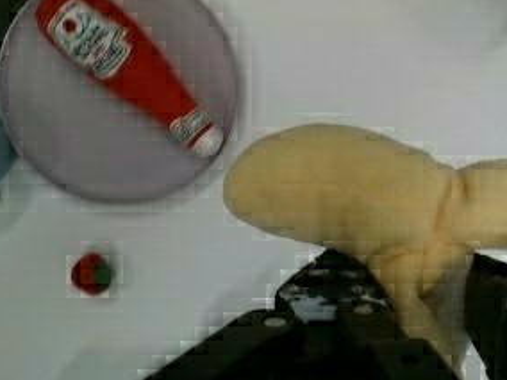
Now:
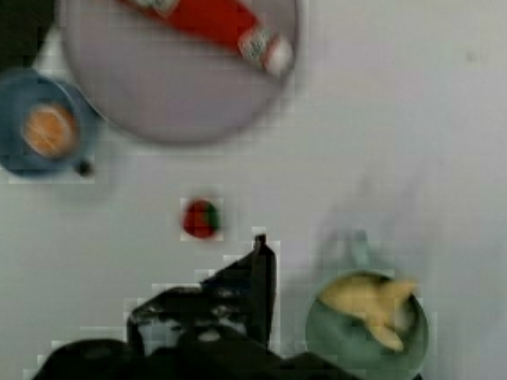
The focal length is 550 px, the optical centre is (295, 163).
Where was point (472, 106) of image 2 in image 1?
out of view
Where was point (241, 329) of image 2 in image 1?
on the gripper
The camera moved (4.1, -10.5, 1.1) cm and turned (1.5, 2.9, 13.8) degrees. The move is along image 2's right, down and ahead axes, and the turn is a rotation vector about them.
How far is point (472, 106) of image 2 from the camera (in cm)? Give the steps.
Same point in image 1: out of view, so can't triangulate
Depth by eye ≈ 57.8 cm
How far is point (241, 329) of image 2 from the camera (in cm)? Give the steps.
Same point in image 1: it moves with the camera, so can't triangulate
Depth by eye ≈ 10.8 cm
